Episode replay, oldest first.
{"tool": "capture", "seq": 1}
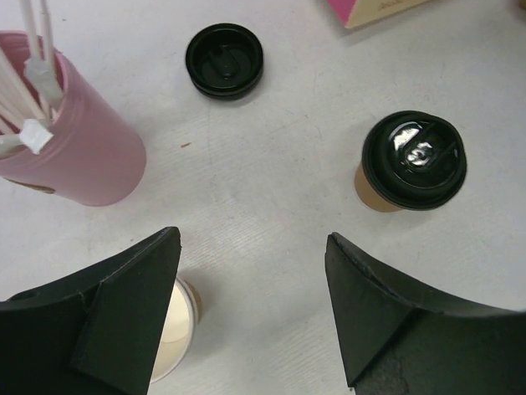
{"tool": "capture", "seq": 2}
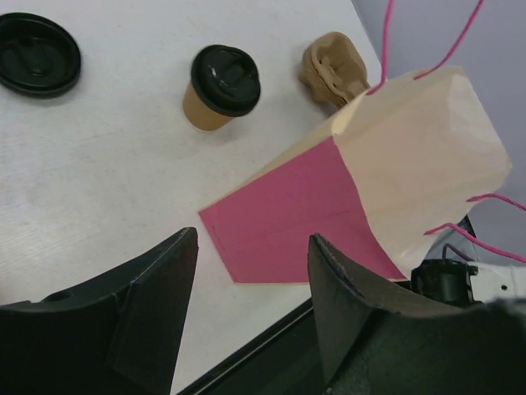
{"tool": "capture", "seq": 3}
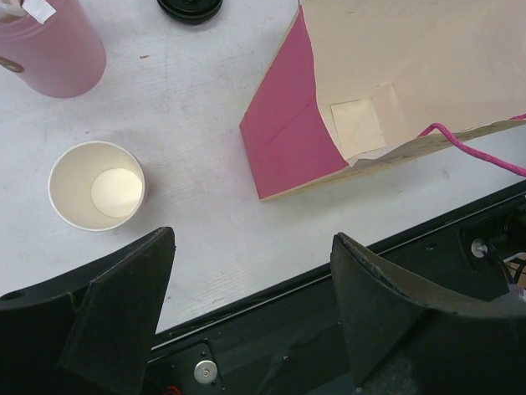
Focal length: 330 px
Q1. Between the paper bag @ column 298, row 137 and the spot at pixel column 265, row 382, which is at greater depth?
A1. It's the spot at pixel column 265, row 382.

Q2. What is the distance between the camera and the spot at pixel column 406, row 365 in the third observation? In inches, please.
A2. 2.7 in or so.

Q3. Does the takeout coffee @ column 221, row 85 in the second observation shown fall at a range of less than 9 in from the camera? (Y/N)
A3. N

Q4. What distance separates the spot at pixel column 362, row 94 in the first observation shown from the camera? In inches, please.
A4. Somewhere near 15.6 in.

